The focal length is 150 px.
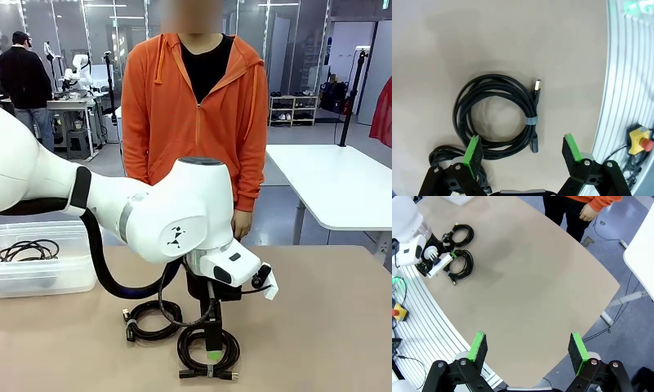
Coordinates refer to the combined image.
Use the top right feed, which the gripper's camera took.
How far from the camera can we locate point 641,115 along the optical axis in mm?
410

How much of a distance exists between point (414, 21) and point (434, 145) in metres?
0.22

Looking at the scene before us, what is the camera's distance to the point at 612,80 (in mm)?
361

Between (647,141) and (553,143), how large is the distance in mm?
367

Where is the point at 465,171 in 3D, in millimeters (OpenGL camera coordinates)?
(-40, -49, -91)

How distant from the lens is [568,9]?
0.17 meters

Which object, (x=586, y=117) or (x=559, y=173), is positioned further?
(x=559, y=173)

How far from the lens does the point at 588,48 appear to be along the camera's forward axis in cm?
19.4

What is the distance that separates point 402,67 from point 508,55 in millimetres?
184

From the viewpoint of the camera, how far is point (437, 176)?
0.270 ft

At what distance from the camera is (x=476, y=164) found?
118mm

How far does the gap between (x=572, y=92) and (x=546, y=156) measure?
12.3 centimetres

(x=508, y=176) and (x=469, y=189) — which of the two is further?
(x=508, y=176)

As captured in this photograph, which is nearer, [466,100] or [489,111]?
[466,100]

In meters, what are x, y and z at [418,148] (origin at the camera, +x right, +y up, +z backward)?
(-0.209, -0.097, -0.238)

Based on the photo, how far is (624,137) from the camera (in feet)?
1.43

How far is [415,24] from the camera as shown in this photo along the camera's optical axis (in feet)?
0.55

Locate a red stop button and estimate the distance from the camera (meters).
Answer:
[641,141], 0.364 meters
